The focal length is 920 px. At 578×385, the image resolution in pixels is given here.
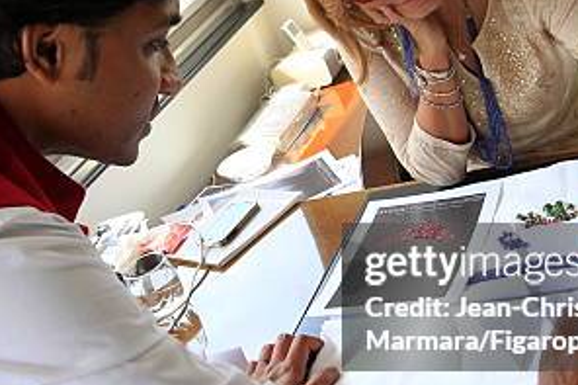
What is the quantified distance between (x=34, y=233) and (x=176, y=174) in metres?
1.65

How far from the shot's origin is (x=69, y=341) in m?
0.66

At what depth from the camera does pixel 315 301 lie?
1.24 metres

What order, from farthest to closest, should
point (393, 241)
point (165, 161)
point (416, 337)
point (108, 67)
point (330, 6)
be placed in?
point (165, 161), point (330, 6), point (393, 241), point (416, 337), point (108, 67)

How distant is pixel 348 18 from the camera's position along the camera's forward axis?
1.56 meters

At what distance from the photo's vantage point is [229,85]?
2.58m

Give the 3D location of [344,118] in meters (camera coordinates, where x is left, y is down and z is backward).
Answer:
(-0.14, -0.19, -2.31)

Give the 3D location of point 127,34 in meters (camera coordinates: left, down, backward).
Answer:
(0.14, -0.14, -0.81)

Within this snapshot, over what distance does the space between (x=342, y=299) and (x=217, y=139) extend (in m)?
1.36

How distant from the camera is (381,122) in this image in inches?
65.6

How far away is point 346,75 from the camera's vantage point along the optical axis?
2.55 m

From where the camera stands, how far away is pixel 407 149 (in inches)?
63.5

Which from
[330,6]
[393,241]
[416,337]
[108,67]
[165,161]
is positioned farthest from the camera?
[165,161]

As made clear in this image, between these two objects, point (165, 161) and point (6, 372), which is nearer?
point (6, 372)

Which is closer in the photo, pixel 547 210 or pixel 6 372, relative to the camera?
pixel 6 372

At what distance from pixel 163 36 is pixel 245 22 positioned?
1.83 metres

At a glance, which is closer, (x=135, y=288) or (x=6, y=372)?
(x=6, y=372)

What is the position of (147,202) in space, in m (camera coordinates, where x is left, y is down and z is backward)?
(0.35, 0.02, -2.24)

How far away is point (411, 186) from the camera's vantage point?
1424mm

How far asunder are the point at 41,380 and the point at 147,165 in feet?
5.25

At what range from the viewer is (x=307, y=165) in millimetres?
1982

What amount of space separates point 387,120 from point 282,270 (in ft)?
1.30

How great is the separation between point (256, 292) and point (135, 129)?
558 mm
